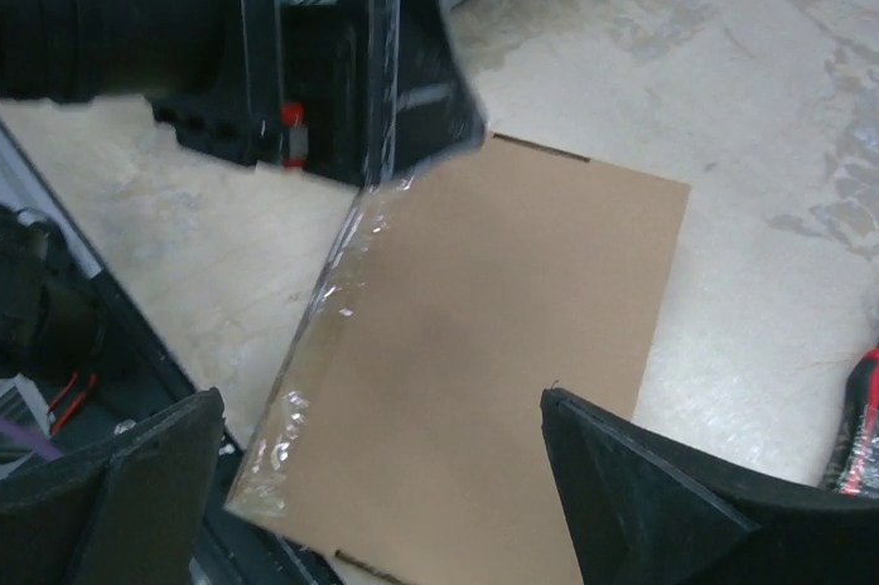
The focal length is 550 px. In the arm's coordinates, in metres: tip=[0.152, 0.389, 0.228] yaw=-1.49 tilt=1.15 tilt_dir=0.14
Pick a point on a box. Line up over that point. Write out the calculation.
Box: pixel (488, 291)
Going straight down, the gripper lands at: (422, 433)
Offset right in the picture: about 0.039 m
Offset up in the picture: about 0.077 m
Picture right, in the arm's axes = (cos(yaw), sin(yaw)) = (cos(-1.49), sin(-1.49)) = (0.081, -0.997)
Picture up, in the arm's axes = (-sin(yaw), cos(yaw)) = (0.997, 0.081)
Move = offset right * picture right + offset up * picture up = 0.039 * (0.081, -0.997) + 0.077 * (0.997, 0.081) = (0.080, -0.033) m
New position = tip + move = (0.152, 0.389) + (0.080, -0.033) = (0.232, 0.356) m
Length of the move = sqrt(0.080^2 + (-0.033)^2) = 0.087 m
Lined up before the move (within 0.02 m)? 0.087 >= 0.02, so no
